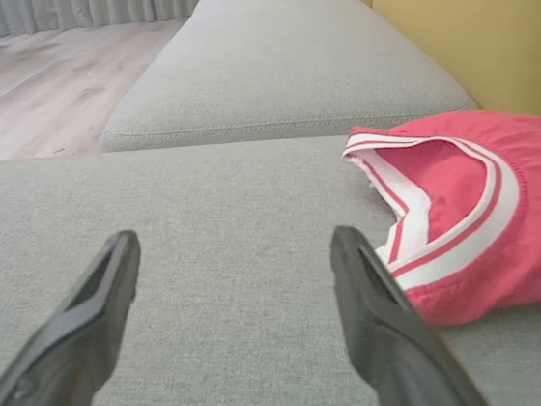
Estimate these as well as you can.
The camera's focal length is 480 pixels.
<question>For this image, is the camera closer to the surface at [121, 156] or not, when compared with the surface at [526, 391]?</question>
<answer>nope</answer>
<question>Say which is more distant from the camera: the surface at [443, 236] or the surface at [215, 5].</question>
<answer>surface at [215, 5]</answer>
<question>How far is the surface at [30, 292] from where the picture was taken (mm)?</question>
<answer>280</answer>
